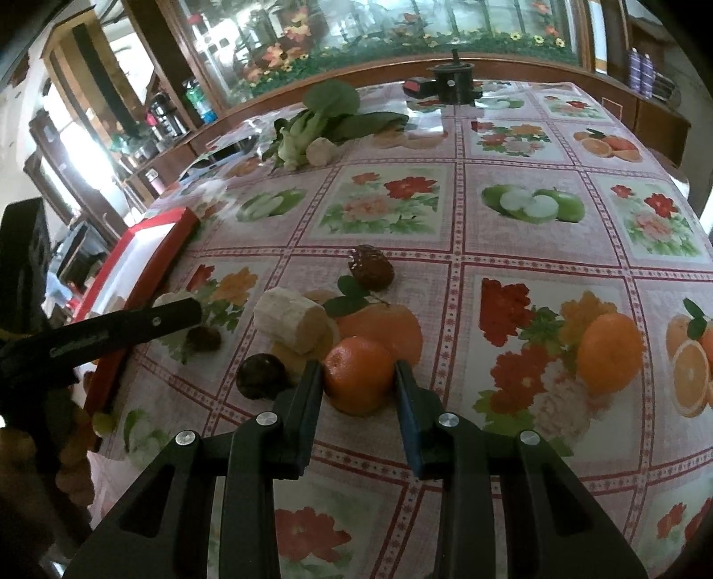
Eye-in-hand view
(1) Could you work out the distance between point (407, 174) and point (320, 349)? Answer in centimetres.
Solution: They're about 16.7 centimetres apart.
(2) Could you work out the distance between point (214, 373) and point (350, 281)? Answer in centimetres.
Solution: They're about 10.9 centimetres apart.
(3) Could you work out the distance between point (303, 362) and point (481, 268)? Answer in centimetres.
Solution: They're about 11.6 centimetres apart.
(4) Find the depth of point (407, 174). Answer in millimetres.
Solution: Estimated at 219 millimetres.
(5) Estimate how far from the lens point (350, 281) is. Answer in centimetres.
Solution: That's 17.0 centimetres.
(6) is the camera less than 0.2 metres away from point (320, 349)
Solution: Yes
